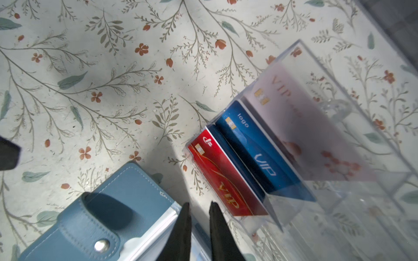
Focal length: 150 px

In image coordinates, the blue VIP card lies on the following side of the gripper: right.
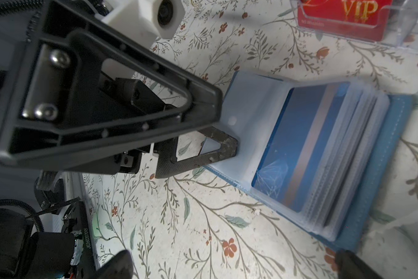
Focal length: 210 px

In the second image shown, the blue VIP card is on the right.
